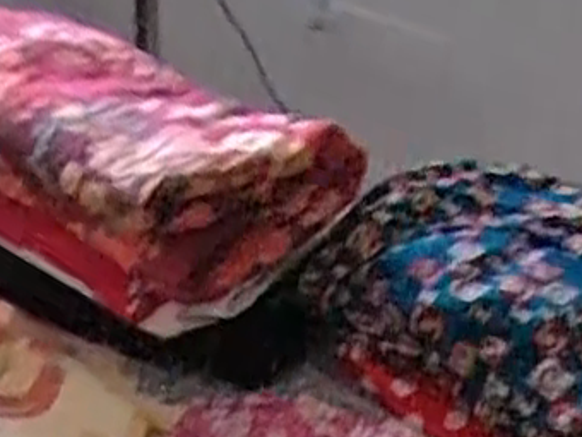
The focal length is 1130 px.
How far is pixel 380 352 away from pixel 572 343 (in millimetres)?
106

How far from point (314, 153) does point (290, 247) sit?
0.178 feet

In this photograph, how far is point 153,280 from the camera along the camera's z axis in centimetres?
59.4

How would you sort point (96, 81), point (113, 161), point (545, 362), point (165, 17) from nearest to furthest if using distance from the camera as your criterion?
point (545, 362) < point (113, 161) < point (96, 81) < point (165, 17)

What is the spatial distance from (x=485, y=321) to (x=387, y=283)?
0.188 feet

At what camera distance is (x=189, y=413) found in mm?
592

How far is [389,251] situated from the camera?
58.8 centimetres

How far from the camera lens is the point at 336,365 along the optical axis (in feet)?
2.000

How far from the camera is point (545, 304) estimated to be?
54.6 cm

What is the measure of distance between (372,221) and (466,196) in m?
0.061

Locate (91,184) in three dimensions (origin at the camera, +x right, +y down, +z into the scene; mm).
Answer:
(-100, -17, 579)

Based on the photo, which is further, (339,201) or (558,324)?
(339,201)

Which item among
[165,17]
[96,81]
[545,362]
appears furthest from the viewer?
[165,17]

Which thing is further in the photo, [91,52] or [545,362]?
[91,52]

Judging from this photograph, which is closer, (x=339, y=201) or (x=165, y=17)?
(x=339, y=201)

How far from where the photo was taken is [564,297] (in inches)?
21.64

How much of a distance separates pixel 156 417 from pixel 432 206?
0.611 feet

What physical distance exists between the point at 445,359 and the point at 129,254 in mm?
171

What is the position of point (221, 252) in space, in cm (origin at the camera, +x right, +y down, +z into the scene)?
(-3.6, 1.8, 58.9)

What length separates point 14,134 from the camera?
0.628 metres

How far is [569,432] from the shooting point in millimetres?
517

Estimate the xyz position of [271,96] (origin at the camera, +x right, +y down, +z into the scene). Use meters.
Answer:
(-0.026, -0.162, 1.521)

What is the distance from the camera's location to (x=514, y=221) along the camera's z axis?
60.9 cm
